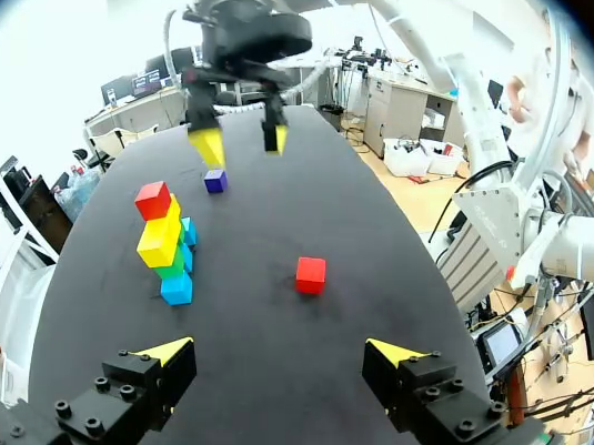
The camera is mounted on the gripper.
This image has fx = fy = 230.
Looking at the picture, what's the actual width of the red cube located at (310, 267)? about 0.030 m
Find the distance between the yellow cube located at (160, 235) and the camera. about 0.220 m
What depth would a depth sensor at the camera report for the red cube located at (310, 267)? about 0.259 m
